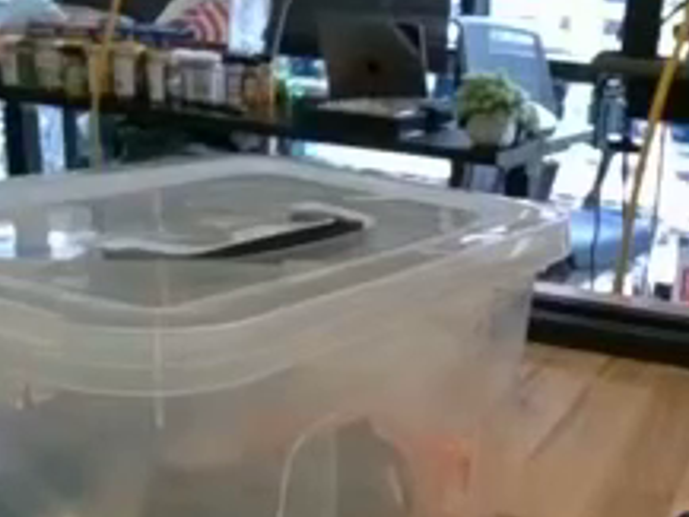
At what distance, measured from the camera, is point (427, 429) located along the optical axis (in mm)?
436

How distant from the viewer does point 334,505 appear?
15.33 inches

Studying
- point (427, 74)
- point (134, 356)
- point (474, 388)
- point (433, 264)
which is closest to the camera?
point (134, 356)

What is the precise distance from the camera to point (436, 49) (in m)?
3.592

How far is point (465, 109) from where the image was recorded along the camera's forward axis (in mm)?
2259

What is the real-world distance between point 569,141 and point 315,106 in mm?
617

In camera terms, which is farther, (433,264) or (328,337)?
(433,264)

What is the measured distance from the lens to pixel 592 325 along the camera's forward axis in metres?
0.799

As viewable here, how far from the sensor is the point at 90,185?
458 mm

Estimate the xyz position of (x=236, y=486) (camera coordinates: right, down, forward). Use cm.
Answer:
(-3.3, 7.3, 33.9)

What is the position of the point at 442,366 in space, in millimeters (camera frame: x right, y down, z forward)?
(40, 44, 424)

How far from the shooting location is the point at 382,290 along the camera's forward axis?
0.352m

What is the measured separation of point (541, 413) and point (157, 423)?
39.7 cm

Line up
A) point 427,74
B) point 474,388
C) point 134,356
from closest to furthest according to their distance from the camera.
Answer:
1. point 134,356
2. point 474,388
3. point 427,74

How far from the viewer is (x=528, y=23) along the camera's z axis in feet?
11.989

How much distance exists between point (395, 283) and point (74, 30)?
2454 millimetres

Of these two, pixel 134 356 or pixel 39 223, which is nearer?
pixel 134 356

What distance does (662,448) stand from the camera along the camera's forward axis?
2.001 ft

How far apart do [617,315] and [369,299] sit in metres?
0.532

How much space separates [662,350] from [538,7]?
3.057 meters

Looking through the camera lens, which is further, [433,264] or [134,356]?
[433,264]

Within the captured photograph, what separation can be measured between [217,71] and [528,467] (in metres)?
2.126

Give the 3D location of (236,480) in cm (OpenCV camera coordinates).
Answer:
(-3.3, 7.1, 33.8)
